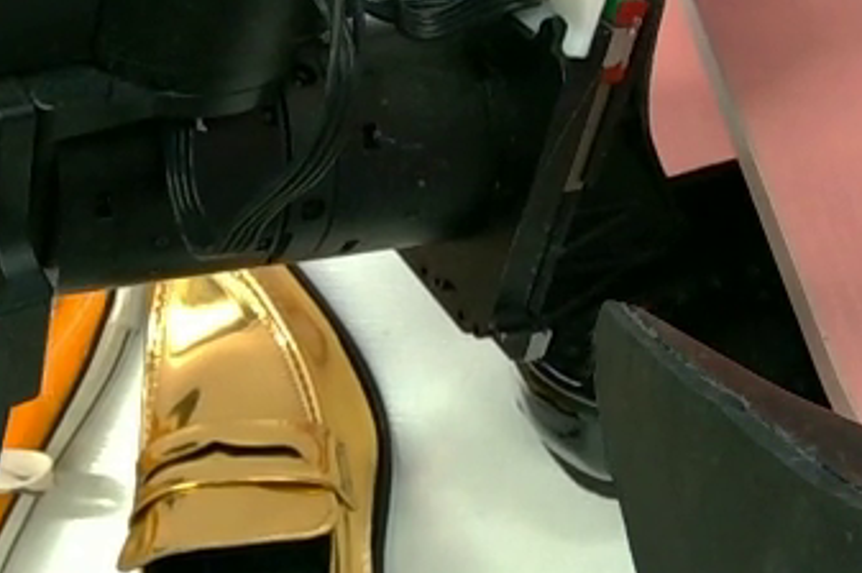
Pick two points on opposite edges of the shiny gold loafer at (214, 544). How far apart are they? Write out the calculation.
True size ≈ 10.5 cm
Endpoints: (123, 550), (383, 535)
Size in the image = sqrt((383 - 123)^2 + (550 - 535)^2) = 260 px
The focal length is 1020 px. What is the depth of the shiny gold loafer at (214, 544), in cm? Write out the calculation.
Depth = focal length * true size / size in the image = 1020 * 10.5 / 260 = 41.2 cm
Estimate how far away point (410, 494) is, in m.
0.434
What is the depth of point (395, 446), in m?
0.443
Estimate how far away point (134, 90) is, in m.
0.174
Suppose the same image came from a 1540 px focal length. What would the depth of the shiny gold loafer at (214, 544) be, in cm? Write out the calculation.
Depth = focal length * true size / size in the image = 1540 * 10.5 / 260 = 62.2 cm
